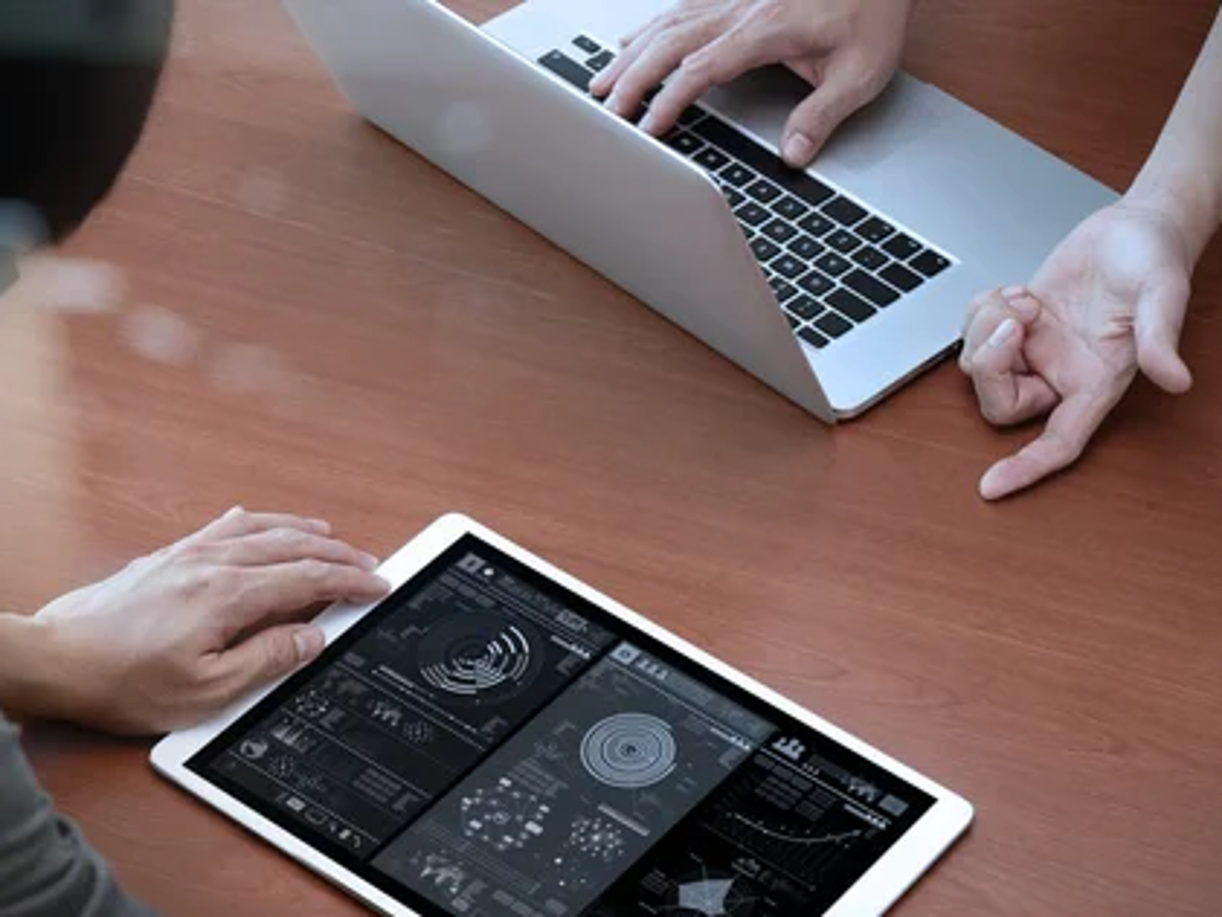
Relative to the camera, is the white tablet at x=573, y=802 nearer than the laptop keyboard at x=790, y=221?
yes
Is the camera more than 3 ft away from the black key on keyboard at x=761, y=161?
yes
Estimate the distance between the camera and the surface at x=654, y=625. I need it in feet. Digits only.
4.8
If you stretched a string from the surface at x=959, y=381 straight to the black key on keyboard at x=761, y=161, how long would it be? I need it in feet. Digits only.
0.5
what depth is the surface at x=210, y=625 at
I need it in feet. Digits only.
4.6
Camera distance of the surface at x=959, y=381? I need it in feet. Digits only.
5.1
